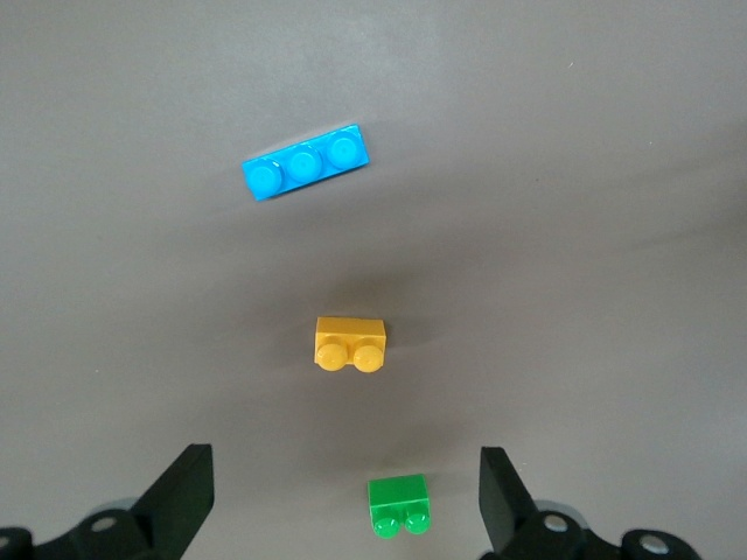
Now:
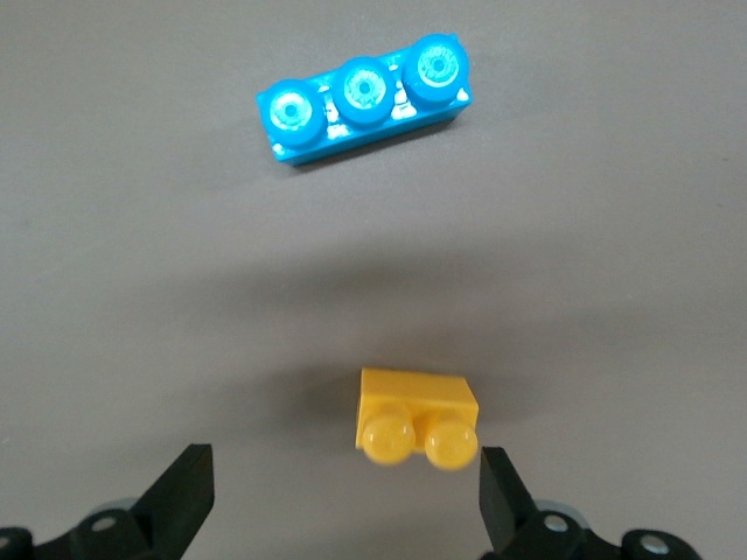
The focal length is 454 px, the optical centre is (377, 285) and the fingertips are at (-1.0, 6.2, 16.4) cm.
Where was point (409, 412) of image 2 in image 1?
[345, 341]
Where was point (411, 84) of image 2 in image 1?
[329, 160]
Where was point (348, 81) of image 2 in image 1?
[293, 161]
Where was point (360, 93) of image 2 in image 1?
[301, 167]
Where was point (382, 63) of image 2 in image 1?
[312, 151]
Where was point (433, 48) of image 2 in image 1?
[340, 141]
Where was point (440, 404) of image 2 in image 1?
[364, 336]
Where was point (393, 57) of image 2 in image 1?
[318, 148]
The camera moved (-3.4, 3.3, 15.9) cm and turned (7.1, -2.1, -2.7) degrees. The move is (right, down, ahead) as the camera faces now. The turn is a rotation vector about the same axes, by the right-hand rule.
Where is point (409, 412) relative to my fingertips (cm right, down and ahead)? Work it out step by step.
Same point in image 1: (345, 341)
Lens distortion: small
Corrected for the turn = (345, 341) rotated by (-7.1, 2.1, 2.7) degrees = (357, 398)
Disparity in x = 357 - 409 = -52 px
Pixels from centre = 357 - 377 = -20 px
Depth = (focal length * move right - pixels from centre * move ahead) / disparity = (454 * (-3.4) - (-20) * 15.9) / (-52) = (-1543.6 - (-318)) / (-52) = -1225.6 / (-52) = 23.6 cm
Right of the camera = (x - centre x) * depth / focal length = (409 - 377) * 23.6 / 454 = 1.7 cm
Down from the camera = (y - centre y) * depth / focal length = (412 - 285) * 23.6 / 454 = 6.6 cm
From the fingertips = (right, down, depth) - fingertips = (1.7, 6.6, 23.6) - (-1.0, 6.2, 16.4) = (2.7, 0.4, 7.2) cm
Between the fingers? no
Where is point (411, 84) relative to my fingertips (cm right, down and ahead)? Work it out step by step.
Same point in image 1: (329, 160)
Lens distortion: small
Corrected for the turn = (329, 160) rotated by (-7.1, 2.1, 2.7) degrees = (351, 217)
Disparity in y = 217 - 84 = 133 px
Pixels from centre = 217 - 285 = -68 px
Depth = (focal length * move down - pixels from centre * move ahead) / disparity = (454 * 3.3 - (-68) * 15.9) / 133 = (1498.2 - (-1081.2)) / 133 = 2579.4 / 133 = 19.4 cm
Right of the camera = (x - centre x) * depth / focal length = (411 - 377) * 19.4 / 454 = 1.5 cm
Down from the camera = (y - centre y) * depth / focal length = (84 - 285) * 19.4 / 454 = -8.6 cm
From the fingertips = (right, down, depth) - fingertips = (1.5, -8.6, 19.4) - (-1.0, 6.2, 16.4) = (2.5, -14.8, 3.0) cm
Between the fingers? no
